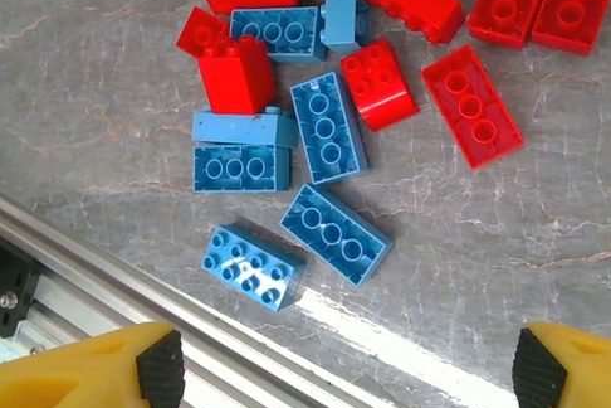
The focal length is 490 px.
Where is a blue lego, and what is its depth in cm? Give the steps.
Location: (335, 231)
Edge pixels: (317, 255), (352, 210)
Span in the image = √((352 - 317)² + (255 - 210)²) = 57 px
Physical span ≈ 3.5 cm
Depth = focal length × physical span / span in the image = 490 × 3.5 / 57 = 30.1 cm
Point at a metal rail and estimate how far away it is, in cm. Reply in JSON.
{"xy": [128, 295], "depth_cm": 37.8}
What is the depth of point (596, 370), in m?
0.07
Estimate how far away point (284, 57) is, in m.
0.32
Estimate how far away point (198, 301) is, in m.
0.36
